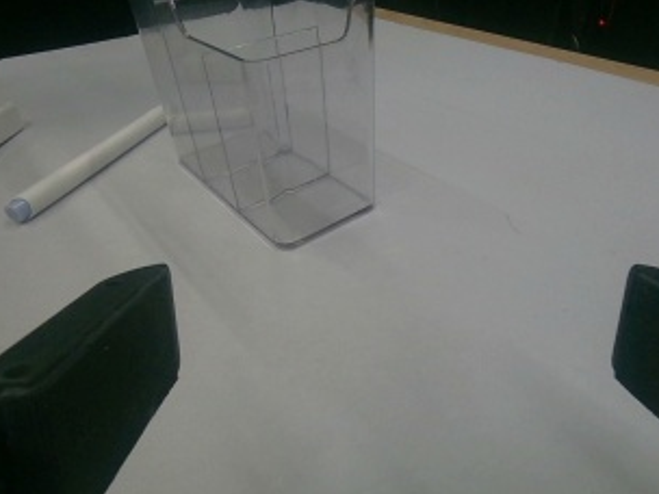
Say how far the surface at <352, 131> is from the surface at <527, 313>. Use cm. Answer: Looks like 10.6 cm.
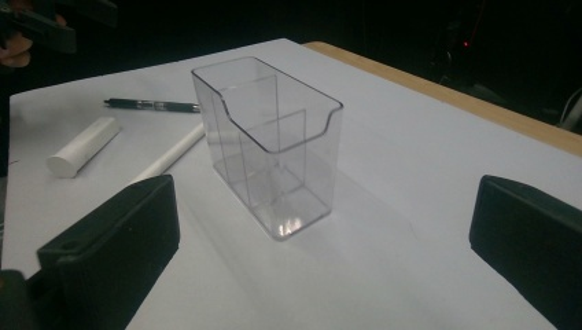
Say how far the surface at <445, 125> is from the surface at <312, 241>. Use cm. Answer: Looks like 25.3 cm.
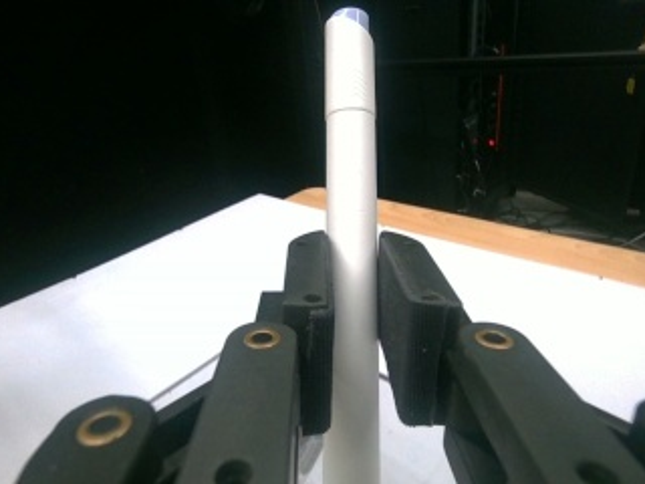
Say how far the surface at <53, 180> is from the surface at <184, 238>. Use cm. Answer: Looks like 55.5 cm.
